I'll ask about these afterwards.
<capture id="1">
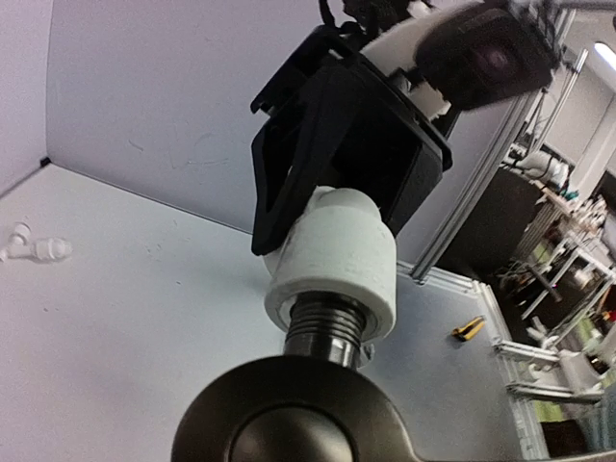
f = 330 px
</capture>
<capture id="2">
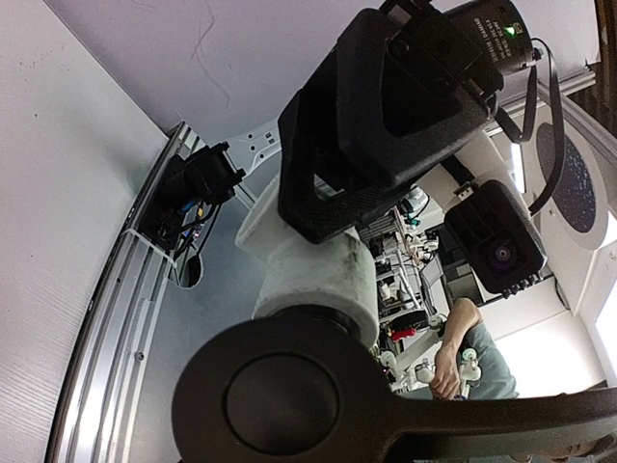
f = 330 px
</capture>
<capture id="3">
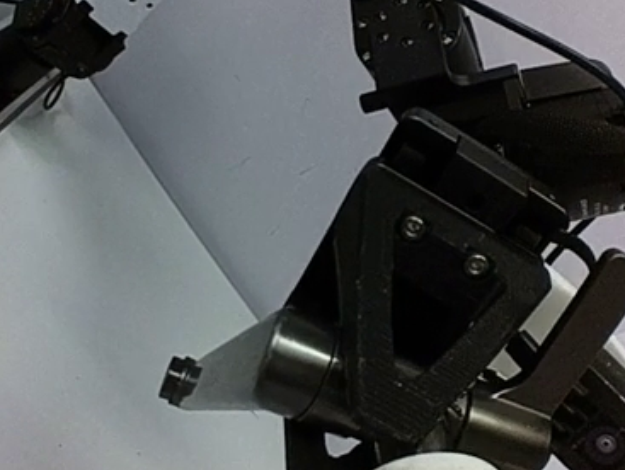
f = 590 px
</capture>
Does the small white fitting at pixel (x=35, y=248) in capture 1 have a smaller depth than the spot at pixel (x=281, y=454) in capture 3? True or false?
true
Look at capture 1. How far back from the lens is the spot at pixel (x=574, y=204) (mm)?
2125
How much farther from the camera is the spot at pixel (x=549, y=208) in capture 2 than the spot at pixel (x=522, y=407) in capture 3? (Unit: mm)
3037
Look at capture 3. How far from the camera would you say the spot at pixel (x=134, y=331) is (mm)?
640
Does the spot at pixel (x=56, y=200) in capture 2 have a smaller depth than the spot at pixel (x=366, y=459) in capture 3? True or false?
false
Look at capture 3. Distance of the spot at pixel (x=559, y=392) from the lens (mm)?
148
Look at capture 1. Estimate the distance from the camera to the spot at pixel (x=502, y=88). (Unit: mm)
102
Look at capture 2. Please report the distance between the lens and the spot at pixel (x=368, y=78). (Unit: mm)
86
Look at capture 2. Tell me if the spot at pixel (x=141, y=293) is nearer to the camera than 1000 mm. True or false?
true
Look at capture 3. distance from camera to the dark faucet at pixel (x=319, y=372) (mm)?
137
